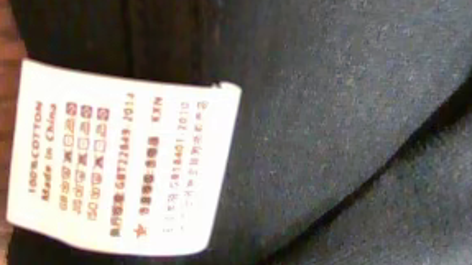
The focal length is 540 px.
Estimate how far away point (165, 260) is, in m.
0.09
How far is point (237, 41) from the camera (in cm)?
8.1
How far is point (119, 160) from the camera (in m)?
0.08
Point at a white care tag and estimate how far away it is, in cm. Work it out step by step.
Pixel: (120, 140)
Edge pixels: (13, 149), (222, 175)
Span in pixels = √((222 − 13)² + (175 − 149)²) = 211 px
Actual span ≈ 3.2 cm
Depth = focal length × actual span / span in pixels = 540 × 3.2 / 211 = 8.2 cm
